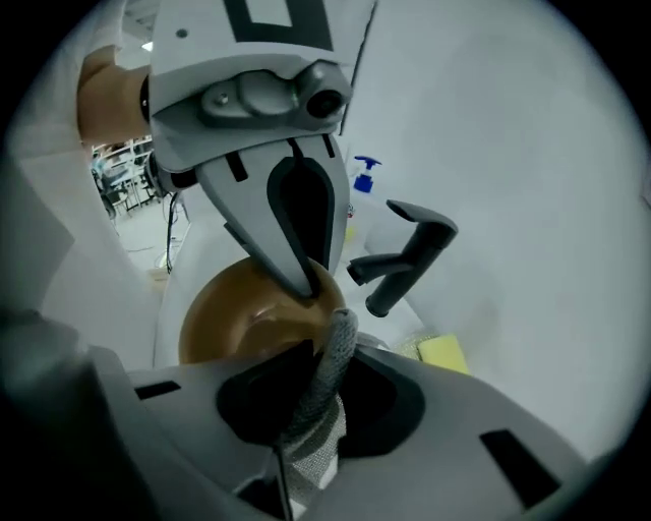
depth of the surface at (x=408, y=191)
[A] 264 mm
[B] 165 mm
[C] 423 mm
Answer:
[A]
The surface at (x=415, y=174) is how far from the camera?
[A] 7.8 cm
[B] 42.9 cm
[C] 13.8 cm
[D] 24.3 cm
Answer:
[D]
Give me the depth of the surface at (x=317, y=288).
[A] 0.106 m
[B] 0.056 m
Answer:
[A]
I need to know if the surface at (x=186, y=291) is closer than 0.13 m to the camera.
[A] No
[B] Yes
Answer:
[A]
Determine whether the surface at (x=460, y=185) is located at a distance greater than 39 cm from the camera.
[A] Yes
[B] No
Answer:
[B]
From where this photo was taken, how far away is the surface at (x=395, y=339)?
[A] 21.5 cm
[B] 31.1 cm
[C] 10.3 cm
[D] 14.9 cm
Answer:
[A]
